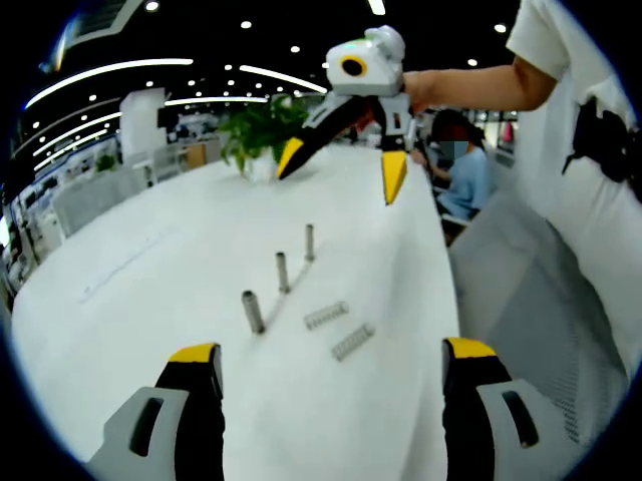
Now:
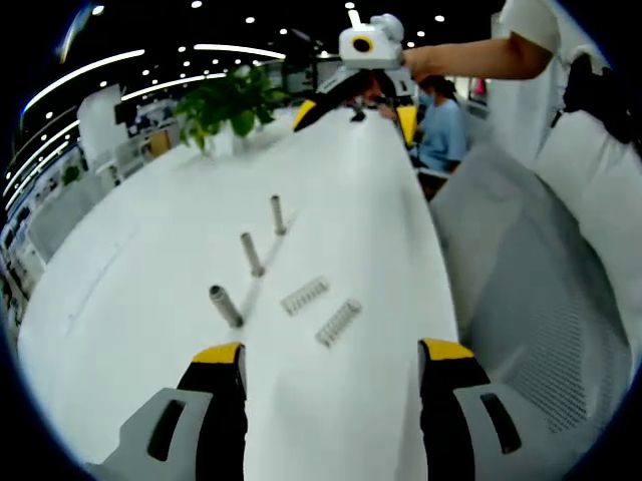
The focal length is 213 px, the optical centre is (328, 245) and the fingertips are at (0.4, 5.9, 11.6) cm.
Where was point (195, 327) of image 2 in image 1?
[217, 326]
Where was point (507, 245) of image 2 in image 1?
[515, 288]
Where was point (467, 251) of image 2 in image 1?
[478, 293]
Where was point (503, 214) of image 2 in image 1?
[514, 260]
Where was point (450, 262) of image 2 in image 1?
[462, 302]
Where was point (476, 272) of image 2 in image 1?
[485, 313]
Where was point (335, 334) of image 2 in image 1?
[348, 352]
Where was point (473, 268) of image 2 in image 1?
[482, 309]
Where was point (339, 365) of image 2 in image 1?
[349, 380]
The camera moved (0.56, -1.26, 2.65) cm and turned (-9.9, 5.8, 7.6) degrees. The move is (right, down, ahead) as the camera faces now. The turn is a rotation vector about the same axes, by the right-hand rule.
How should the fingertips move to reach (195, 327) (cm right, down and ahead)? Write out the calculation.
Same point in image 1: (217, 326)
Lens distortion: large, but it mostly cancels out here
Without the rotation = (217, 326) rotated by (9.9, -5.8, -7.6) degrees = (205, 305)
Parallax in y = 305 - 327 = -22 px
Pixels from centre = 305 - 245 = 60 px
Depth = (focal length · move down - pixels from centre · move ahead) / parallax = (213 · (-1.26) - 60 · 2.65) / (-22) = (-268.38 - 159) / (-22) = -427.38 / (-22) = 19.4 cm
Right of the camera ≈ -15.1 cm
Down from the camera ≈ 9.3 cm
From the fingertips = (right, down, depth) - fingertips = (-15.1, 9.3, 19.4) - (0.4, 5.9, 11.6) = (-15.5, 3.4, 7.8) cm
Between the fingers? no
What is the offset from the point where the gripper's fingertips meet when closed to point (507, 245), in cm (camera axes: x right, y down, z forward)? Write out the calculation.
Same point in image 1: (515, 288)
Lens distortion: too large to triangulate
Depth ≈ 19.5 cm
Right of the camera ≈ 22.1 cm
Down from the camera ≈ 0.0 cm
From the fingertips = (right, down, depth) - fingertips = (22.1, 0.0, 19.5) - (0.4, 5.9, 11.6) = (21.7, -5.9, 7.9) cm
Between the fingers? no
